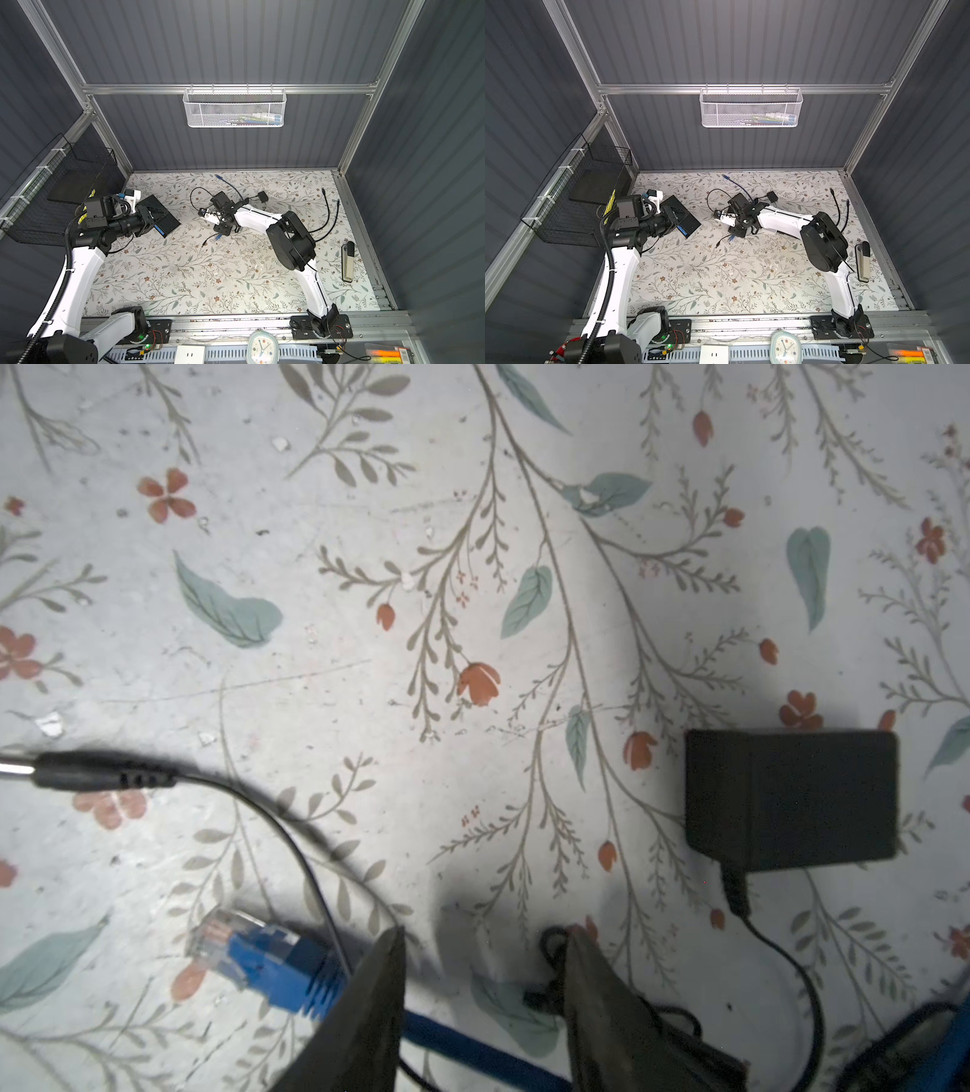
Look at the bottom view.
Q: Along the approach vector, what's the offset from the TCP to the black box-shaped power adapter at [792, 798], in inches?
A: 1.0 in
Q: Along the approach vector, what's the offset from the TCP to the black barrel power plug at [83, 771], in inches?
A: 0.7 in
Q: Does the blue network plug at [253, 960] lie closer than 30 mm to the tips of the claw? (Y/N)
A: N
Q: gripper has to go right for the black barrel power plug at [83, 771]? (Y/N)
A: N
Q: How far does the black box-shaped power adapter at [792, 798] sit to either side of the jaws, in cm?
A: Right by 8.2 cm
